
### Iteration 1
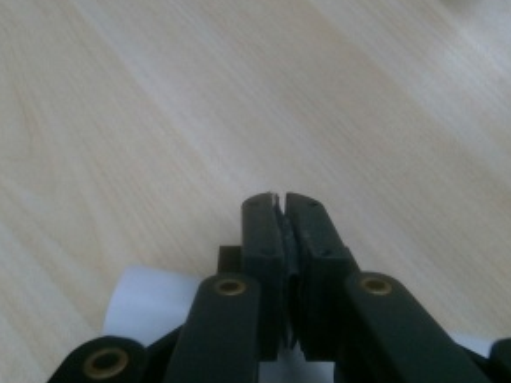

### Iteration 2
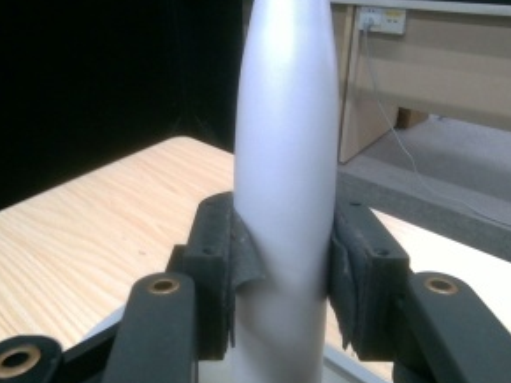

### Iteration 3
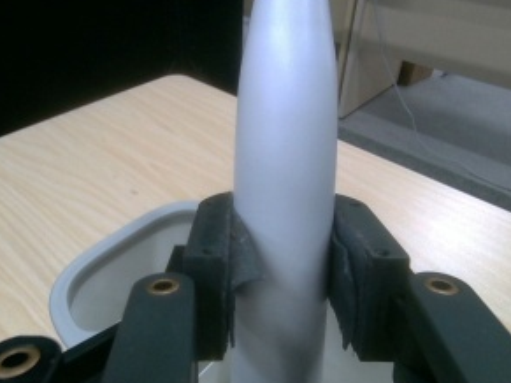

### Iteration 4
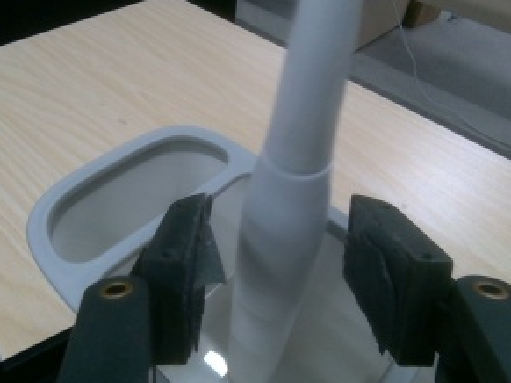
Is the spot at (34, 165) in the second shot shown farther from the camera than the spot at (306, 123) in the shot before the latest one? yes
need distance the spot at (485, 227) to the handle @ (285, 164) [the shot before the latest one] about 310 mm
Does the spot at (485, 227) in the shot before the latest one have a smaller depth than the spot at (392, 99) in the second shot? yes
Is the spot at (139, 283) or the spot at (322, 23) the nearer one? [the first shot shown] the spot at (139, 283)
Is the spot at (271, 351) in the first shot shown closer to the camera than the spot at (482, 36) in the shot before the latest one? yes
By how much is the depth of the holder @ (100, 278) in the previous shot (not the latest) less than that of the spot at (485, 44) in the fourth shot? 1990 mm
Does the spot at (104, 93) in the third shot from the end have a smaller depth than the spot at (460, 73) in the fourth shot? yes
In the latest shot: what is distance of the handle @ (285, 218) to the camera about 91 mm
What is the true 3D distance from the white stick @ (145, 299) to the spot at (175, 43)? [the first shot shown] about 106 mm
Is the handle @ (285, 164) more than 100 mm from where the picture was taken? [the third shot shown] no
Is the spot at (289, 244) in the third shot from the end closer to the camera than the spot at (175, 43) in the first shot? yes
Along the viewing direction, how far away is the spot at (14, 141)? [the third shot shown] about 408 mm
